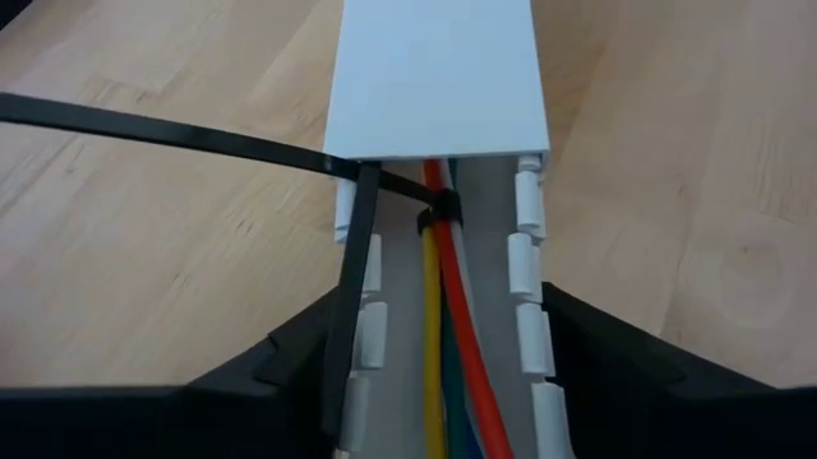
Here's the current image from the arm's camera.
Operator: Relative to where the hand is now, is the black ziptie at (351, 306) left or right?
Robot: I'm going with left.
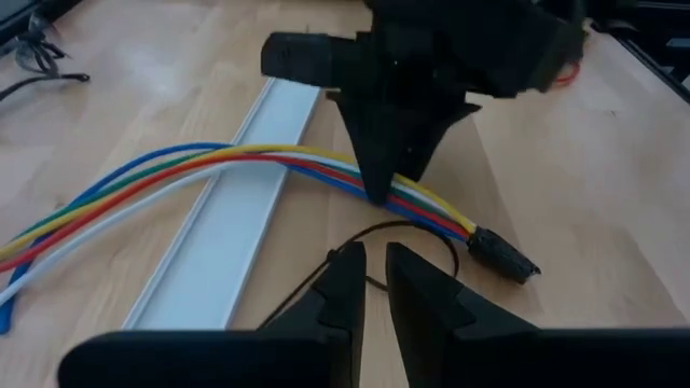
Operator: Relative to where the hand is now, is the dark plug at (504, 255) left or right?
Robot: I'm going with right.
